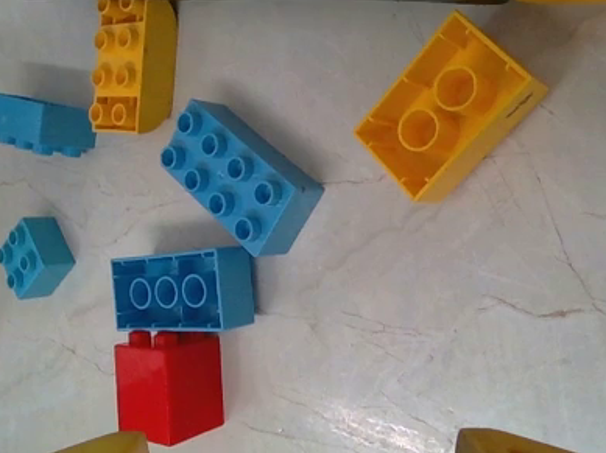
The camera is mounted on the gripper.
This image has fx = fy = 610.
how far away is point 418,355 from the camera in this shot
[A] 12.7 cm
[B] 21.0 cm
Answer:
[B] 21.0 cm
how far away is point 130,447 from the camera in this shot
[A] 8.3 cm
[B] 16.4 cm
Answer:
[A] 8.3 cm
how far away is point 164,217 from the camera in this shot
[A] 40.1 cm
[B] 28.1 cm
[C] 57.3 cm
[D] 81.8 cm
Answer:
[B] 28.1 cm
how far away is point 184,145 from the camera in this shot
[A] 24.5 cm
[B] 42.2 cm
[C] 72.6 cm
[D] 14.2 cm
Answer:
[A] 24.5 cm
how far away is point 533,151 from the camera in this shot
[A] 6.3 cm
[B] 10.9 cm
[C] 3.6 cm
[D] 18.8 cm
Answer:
[D] 18.8 cm
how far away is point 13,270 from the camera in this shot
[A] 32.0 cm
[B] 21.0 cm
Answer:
[A] 32.0 cm
